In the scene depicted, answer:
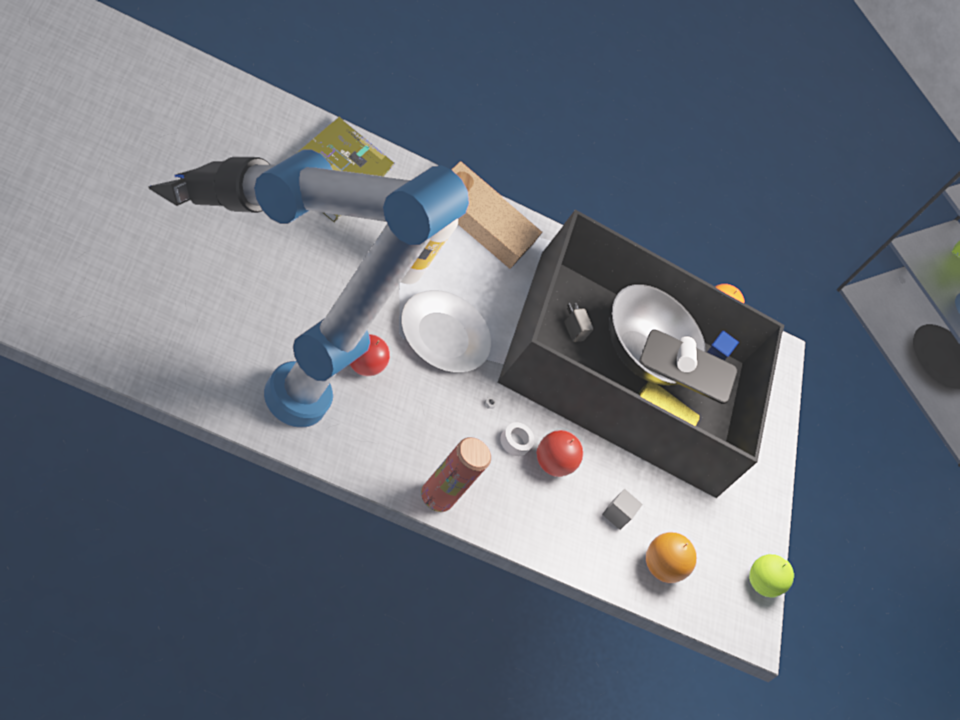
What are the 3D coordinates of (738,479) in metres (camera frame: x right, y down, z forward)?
(0.402, 0.186, 2.569)

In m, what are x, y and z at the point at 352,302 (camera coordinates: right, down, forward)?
(-0.166, -0.075, 2.146)

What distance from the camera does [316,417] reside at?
7.651ft

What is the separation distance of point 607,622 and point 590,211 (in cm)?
114.8

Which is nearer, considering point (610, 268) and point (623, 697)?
point (610, 268)

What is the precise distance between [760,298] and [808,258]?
26.0cm

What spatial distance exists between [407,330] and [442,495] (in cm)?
30.0

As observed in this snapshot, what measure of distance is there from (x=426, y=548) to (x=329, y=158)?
3.494ft

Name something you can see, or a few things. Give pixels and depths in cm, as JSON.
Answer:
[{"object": "box", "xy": [496, 222], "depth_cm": 268.6}, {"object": "can", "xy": [456, 474], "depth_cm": 229.1}]

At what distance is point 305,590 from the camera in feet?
10.63

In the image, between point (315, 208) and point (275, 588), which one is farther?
point (275, 588)

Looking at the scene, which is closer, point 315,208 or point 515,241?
point 315,208

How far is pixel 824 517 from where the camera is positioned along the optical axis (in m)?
3.96

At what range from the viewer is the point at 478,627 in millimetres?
3366

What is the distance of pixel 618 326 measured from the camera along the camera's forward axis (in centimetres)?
267.4

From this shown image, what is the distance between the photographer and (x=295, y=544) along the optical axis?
3.29 metres

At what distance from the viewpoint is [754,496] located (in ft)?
8.71

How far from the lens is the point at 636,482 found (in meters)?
2.56
